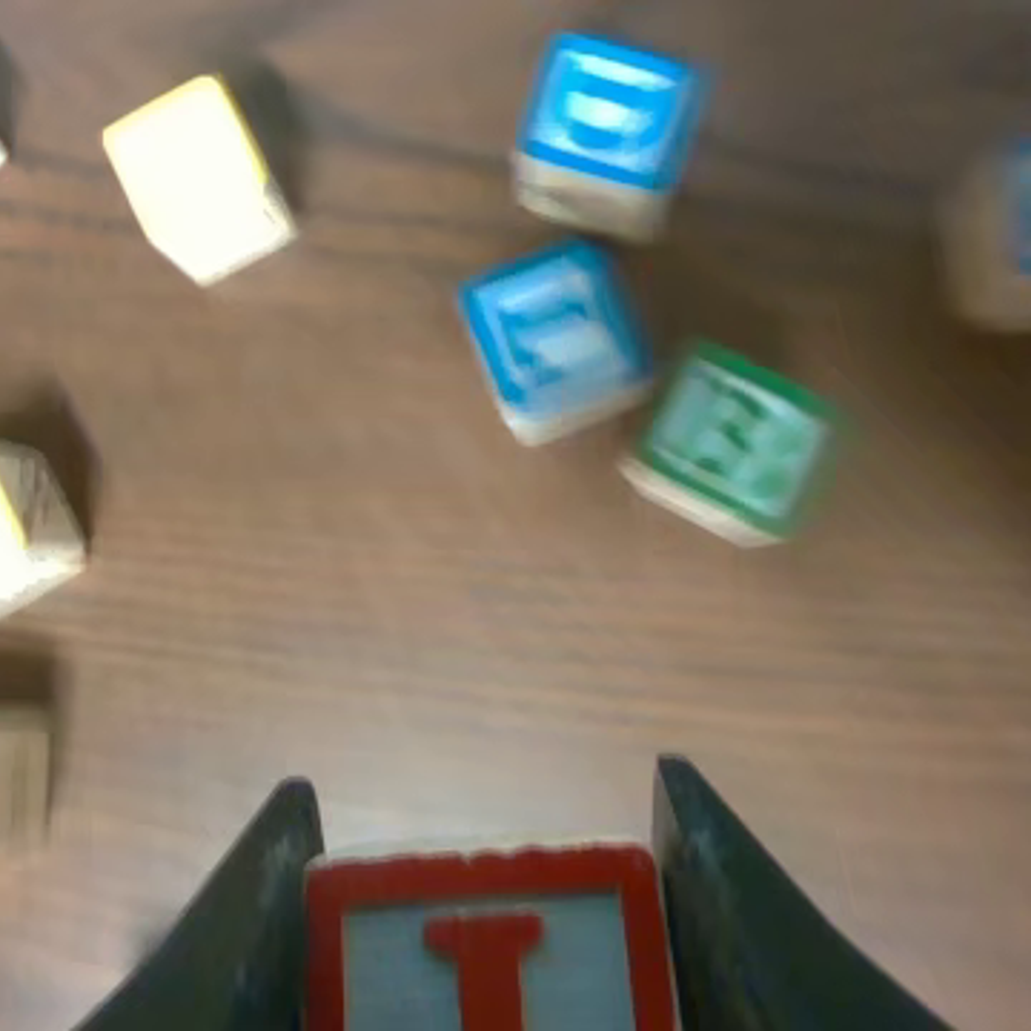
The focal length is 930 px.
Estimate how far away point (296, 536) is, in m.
0.230
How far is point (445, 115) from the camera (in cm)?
23.6
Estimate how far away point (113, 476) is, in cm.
23.5
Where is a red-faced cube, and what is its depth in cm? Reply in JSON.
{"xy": [505, 940], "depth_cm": 7.4}
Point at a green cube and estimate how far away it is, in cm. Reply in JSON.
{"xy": [728, 456], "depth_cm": 19.2}
